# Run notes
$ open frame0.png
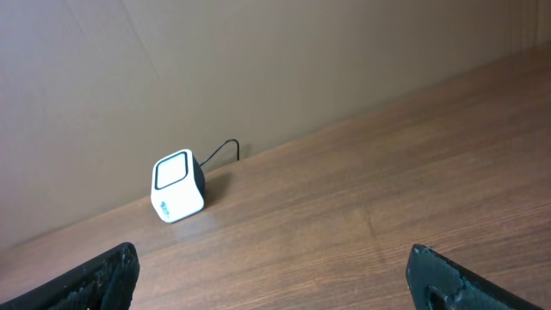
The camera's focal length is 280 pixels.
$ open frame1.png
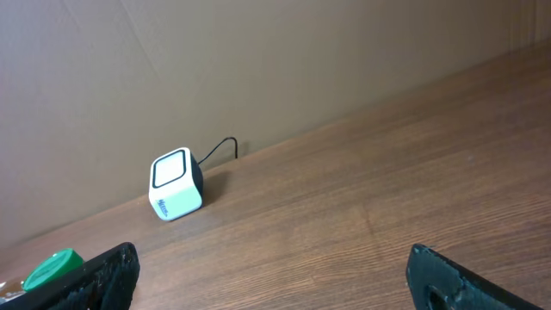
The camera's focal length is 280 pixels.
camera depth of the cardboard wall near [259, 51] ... 56.7 centimeters.
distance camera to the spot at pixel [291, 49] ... 56.5 centimeters.
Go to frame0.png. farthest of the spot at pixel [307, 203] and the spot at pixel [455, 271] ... The spot at pixel [307, 203].
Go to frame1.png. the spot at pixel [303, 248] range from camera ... 33.8 centimeters.
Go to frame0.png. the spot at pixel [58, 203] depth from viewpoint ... 71.2 centimeters.
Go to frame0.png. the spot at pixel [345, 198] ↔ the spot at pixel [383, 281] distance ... 13.9 centimeters.
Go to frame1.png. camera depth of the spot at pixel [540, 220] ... 25.3 centimeters.
